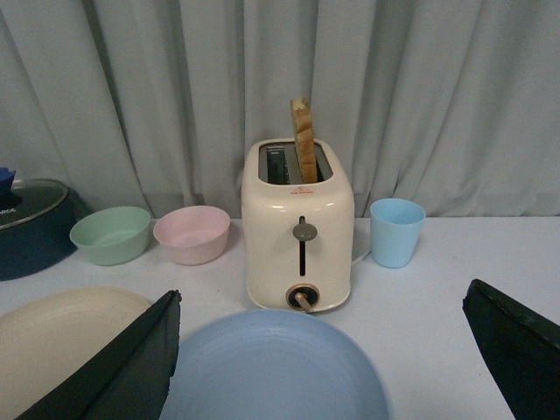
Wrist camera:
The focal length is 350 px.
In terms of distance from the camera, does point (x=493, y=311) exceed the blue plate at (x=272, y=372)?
No
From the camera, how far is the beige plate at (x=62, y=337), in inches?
15.8 in
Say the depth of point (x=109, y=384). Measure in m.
0.068 m
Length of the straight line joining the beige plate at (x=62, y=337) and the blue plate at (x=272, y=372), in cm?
25.0 cm
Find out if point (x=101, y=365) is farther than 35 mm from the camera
Yes
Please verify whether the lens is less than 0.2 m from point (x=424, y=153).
No
